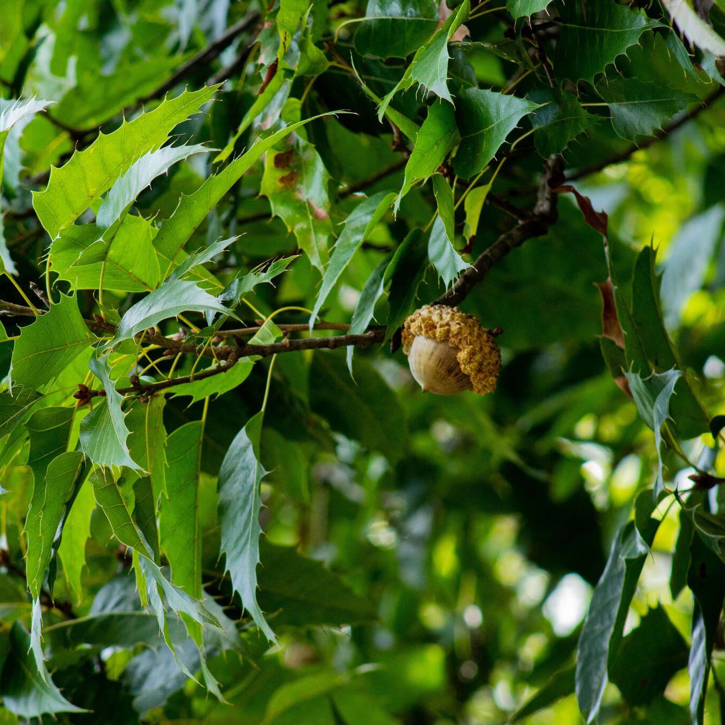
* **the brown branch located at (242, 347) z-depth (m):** 0.26
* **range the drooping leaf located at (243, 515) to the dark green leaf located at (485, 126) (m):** 0.11
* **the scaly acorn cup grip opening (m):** 0.03
